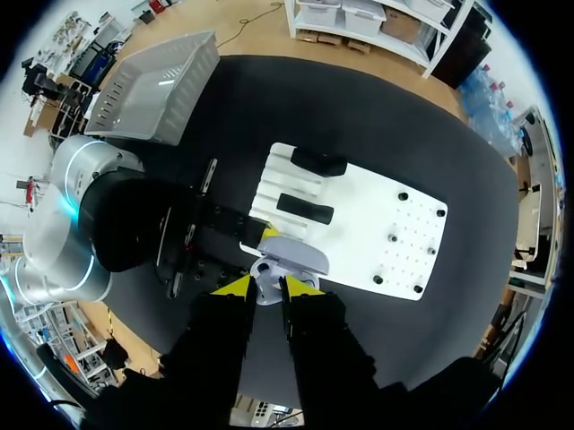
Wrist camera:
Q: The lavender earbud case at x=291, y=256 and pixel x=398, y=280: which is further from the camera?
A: pixel x=398, y=280
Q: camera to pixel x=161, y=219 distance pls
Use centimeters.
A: ~13 centimeters
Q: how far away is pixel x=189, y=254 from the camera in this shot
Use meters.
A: ~0.14 meters
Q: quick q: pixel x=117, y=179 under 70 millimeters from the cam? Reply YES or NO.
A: NO
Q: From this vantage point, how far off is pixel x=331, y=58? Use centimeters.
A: ~103 centimeters
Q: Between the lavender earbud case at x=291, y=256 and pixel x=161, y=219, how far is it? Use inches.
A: ~4 inches
